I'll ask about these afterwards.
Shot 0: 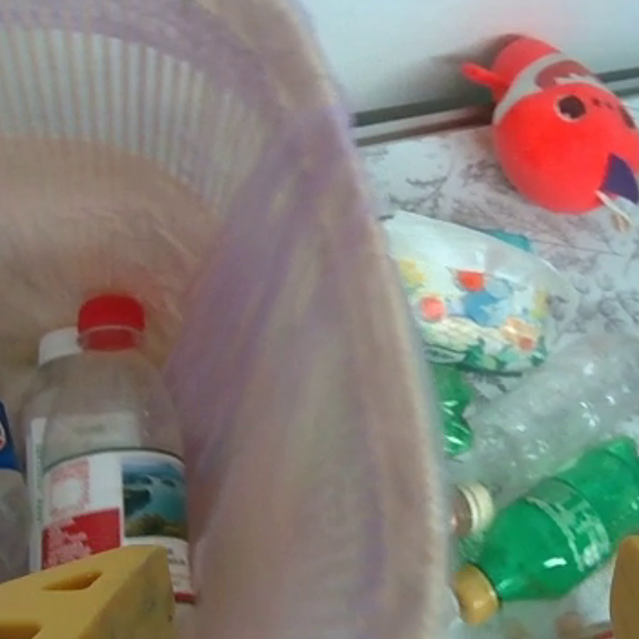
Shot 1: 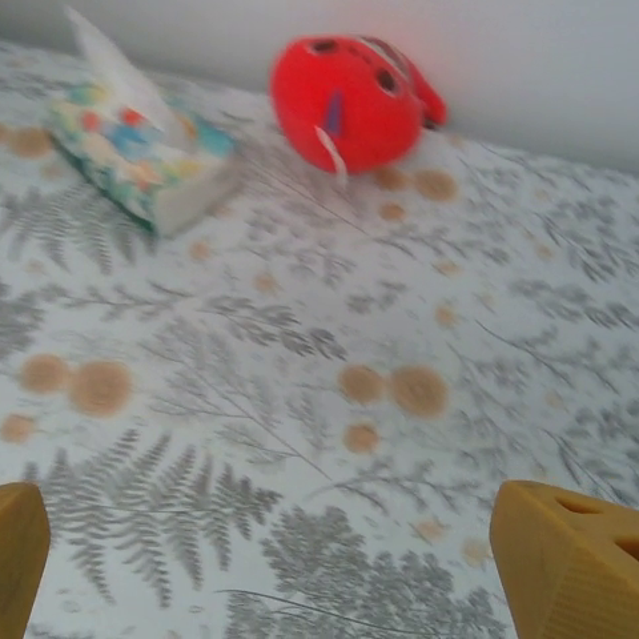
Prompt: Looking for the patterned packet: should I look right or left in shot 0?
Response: right

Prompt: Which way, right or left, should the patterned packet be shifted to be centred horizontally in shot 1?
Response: right

